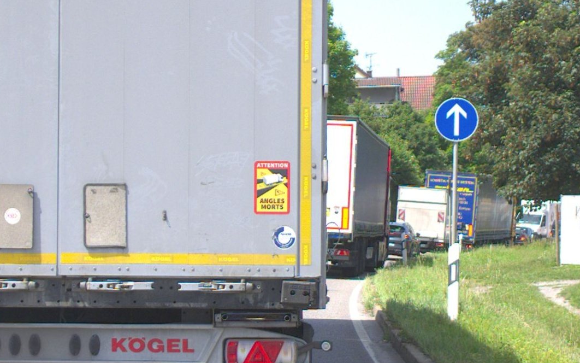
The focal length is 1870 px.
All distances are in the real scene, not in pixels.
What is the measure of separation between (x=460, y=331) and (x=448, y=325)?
684 millimetres

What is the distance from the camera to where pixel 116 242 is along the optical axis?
29.8 feet

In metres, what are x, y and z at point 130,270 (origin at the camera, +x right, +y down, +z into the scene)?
(-0.75, 0.42, 8.77)

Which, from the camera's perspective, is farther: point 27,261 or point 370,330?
point 370,330

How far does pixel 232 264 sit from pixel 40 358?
3.46 ft

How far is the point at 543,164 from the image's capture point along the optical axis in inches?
2045

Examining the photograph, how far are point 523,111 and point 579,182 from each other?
295cm

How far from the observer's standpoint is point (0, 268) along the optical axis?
8755 mm

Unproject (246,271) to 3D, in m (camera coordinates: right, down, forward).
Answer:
(-0.20, 0.42, 8.78)

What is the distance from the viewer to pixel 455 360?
16.5 metres

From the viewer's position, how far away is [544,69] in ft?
176

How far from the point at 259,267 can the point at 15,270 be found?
1150 millimetres

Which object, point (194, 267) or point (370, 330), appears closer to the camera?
point (194, 267)

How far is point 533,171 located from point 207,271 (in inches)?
1836

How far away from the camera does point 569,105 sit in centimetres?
5102

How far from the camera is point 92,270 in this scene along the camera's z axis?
28.8 ft

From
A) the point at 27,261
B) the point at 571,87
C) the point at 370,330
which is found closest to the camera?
the point at 27,261

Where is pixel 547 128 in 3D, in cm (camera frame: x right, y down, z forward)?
(692, -140, 5075)

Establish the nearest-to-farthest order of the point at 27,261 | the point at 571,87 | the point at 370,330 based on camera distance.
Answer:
the point at 27,261 → the point at 370,330 → the point at 571,87

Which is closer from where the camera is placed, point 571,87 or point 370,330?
point 370,330

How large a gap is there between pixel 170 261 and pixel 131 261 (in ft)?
0.60

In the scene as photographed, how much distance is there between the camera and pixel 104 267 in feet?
28.7

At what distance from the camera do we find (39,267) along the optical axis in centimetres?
876
